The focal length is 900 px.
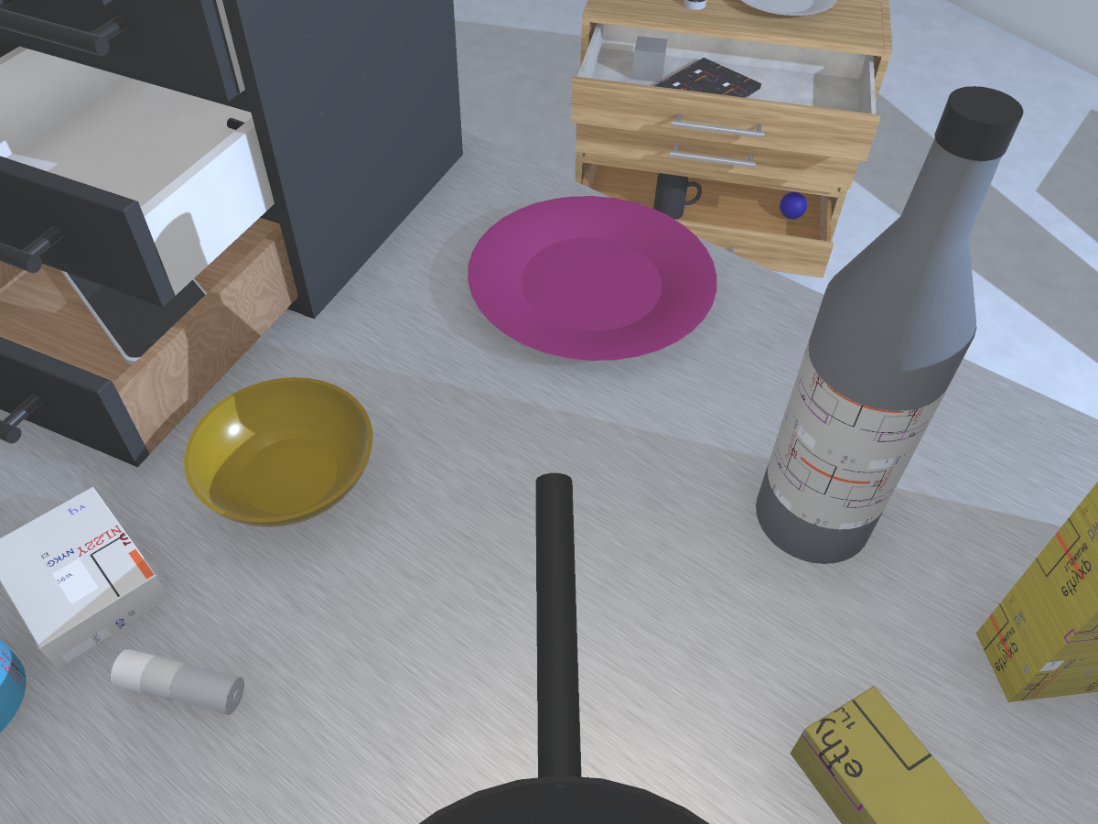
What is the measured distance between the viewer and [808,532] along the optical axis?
55.9cm

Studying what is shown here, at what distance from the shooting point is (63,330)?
68.7cm

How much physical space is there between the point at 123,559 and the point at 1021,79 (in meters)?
2.996

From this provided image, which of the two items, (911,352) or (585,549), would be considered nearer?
(911,352)

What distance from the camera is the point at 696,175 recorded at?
2014mm

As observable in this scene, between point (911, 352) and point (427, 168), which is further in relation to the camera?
point (427, 168)

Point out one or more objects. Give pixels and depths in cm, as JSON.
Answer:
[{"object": "battery", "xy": [177, 681], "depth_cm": 50.0}, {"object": "bowl", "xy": [278, 451], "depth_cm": 62.6}]

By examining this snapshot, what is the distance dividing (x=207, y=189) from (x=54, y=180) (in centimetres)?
8.7

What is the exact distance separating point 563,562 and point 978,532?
0.292m

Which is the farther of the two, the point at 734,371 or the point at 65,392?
the point at 734,371

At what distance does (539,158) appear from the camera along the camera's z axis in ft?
7.984

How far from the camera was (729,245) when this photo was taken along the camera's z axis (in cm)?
193.2

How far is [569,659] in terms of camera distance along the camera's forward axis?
0.477m

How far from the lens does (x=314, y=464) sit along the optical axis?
0.620m

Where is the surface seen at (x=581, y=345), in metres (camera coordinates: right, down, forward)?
(0.025, -0.050, 0.687)

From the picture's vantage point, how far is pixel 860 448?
19.35 inches

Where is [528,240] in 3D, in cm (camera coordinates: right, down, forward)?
(-1.8, -14.7, 77.4)

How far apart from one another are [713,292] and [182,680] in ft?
1.545
